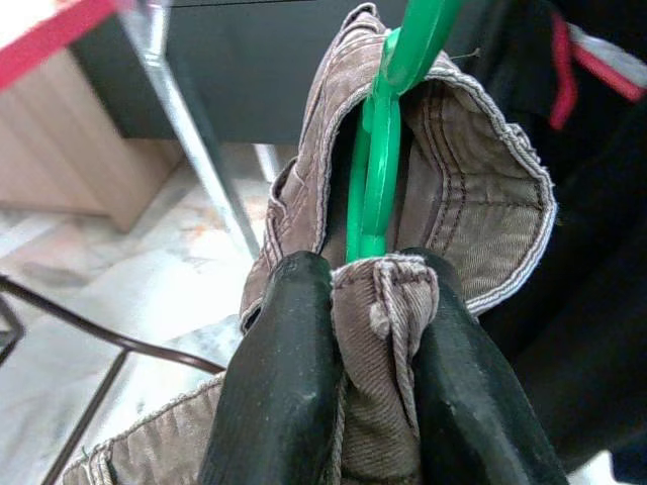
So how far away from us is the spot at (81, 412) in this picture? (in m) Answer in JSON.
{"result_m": 0.796}

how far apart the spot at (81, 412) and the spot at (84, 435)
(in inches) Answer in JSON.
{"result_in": 1.8}

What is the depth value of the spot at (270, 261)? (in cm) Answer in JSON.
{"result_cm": 13.6}

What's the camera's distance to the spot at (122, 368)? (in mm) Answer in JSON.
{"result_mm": 846}

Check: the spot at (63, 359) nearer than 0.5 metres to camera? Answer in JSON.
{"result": false}

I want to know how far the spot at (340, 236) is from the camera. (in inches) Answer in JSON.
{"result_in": 4.4}

